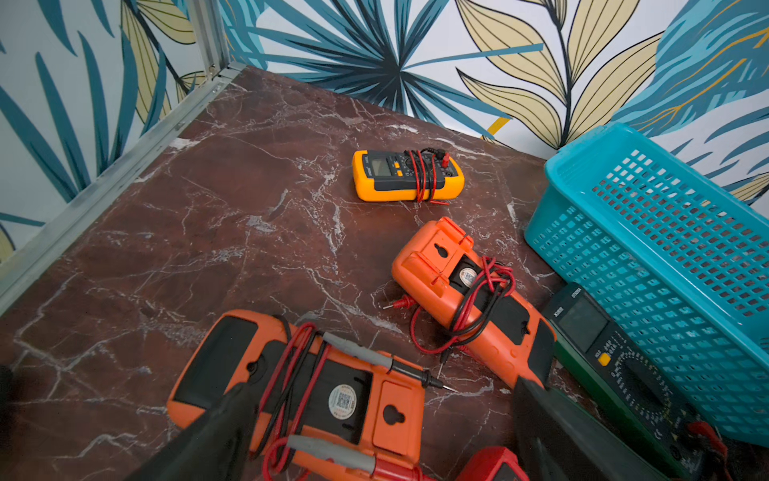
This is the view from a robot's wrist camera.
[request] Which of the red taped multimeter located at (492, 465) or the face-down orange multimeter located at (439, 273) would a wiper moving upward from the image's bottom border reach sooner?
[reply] the red taped multimeter
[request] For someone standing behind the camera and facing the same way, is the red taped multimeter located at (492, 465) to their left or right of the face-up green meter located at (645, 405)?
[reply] left
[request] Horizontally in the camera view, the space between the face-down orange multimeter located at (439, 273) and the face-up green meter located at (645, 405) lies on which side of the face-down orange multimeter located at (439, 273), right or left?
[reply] right
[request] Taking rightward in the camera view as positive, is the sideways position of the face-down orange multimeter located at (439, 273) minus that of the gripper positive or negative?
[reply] positive
